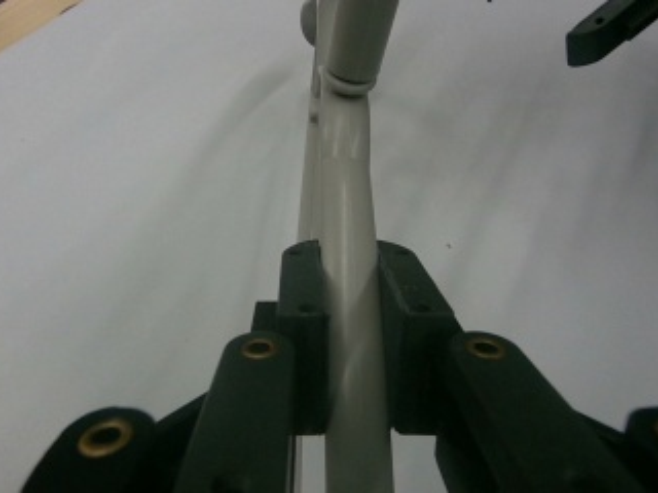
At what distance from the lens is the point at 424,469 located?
195mm

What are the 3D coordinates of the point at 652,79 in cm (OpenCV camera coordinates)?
(25.4, -13.2, 36.0)

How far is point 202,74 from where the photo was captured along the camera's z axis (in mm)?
336

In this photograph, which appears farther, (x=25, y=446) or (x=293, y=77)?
(x=293, y=77)

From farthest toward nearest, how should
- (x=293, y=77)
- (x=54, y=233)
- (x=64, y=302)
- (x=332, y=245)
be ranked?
1. (x=293, y=77)
2. (x=54, y=233)
3. (x=64, y=302)
4. (x=332, y=245)

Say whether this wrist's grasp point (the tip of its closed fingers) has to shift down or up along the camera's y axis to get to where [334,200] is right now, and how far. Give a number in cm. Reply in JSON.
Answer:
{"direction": "up", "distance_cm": 2.0}

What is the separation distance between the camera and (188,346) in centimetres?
21.8

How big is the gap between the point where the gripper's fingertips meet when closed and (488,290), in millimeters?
156

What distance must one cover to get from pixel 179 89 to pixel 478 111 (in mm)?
219

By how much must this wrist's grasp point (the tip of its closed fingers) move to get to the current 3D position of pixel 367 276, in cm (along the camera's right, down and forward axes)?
(0.4, -0.1, -1.7)

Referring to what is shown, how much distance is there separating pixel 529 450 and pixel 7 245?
28.2 cm

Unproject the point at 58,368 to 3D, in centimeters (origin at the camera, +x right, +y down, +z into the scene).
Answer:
(-13.0, 5.9, 20.8)

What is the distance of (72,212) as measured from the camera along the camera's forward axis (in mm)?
258

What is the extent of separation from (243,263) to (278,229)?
0.100 feet

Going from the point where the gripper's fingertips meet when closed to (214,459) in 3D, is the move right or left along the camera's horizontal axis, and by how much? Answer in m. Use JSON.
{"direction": "left", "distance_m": 0.017}

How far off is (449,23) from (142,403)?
1.236 ft

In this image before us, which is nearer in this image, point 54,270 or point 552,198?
point 54,270

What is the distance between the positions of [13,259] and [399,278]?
241mm

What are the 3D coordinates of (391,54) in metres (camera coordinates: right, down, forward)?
(0.050, -0.155, 0.361)

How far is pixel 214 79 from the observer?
1.094ft

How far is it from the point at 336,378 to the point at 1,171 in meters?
0.293

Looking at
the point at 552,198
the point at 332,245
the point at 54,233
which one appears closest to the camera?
the point at 332,245

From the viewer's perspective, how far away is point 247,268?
24.5cm

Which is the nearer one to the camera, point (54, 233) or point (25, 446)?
point (25, 446)

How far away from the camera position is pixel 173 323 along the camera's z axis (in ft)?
0.735

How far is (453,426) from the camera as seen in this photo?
2.78 inches

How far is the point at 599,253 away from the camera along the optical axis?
26.4 cm
